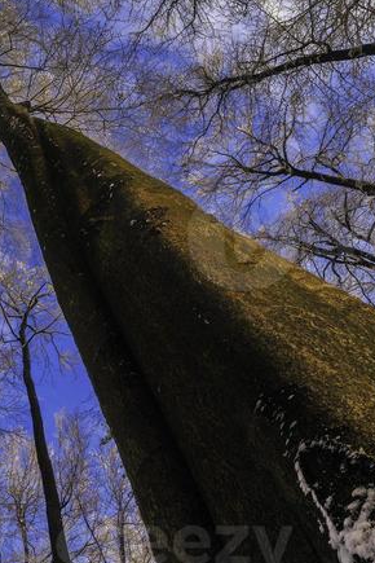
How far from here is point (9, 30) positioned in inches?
283

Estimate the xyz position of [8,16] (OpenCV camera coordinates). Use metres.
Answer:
(-2.67, -3.95, 7.14)

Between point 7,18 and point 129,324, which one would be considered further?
point 7,18

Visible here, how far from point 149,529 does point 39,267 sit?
790 cm

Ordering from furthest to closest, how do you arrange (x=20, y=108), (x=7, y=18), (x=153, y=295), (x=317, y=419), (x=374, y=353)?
1. (x=7, y=18)
2. (x=20, y=108)
3. (x=153, y=295)
4. (x=374, y=353)
5. (x=317, y=419)

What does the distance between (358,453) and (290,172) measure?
6.82 m

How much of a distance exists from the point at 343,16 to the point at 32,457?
903cm

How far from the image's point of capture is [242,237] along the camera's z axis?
2.29m

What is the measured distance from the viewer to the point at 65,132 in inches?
146

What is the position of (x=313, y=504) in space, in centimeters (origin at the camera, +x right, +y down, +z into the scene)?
(27, 48, 120)

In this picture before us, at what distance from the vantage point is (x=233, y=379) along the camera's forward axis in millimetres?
1588

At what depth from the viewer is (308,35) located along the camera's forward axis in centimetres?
589

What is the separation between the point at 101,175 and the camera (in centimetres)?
289

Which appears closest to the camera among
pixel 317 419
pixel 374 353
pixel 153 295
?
pixel 317 419

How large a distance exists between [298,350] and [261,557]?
0.54 m

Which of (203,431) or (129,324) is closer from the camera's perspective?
(203,431)

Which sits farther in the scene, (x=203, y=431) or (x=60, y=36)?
(x=60, y=36)

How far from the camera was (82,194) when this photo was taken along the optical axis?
2956 millimetres

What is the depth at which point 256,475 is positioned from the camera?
1.48m

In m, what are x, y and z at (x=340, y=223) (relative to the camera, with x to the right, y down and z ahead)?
(2.23, -0.90, 7.94)

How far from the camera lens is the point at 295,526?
1320 mm

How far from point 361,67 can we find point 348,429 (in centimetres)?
591

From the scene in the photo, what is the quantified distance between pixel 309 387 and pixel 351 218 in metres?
6.91
